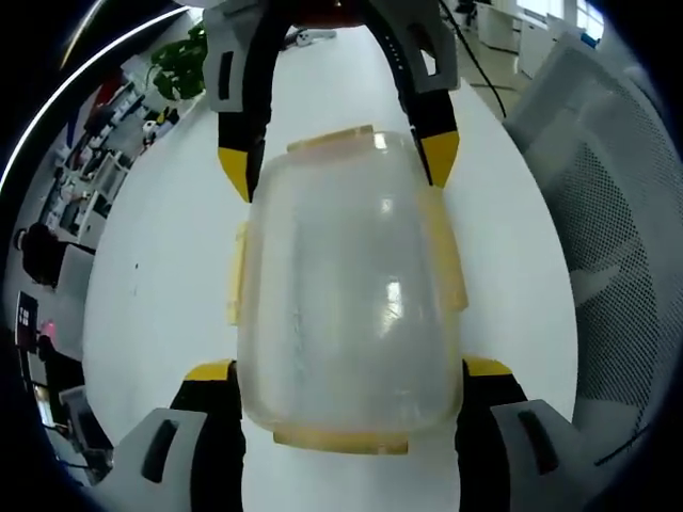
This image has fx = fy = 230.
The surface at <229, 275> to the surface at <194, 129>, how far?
Roughly 19.4 in.
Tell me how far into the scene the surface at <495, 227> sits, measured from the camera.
It's about 6.4 in away.
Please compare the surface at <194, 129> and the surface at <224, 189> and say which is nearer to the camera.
The surface at <224, 189> is the nearer one.
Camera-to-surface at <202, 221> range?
About 10.2 in.
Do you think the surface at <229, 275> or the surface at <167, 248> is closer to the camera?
The nearer one is the surface at <229, 275>.
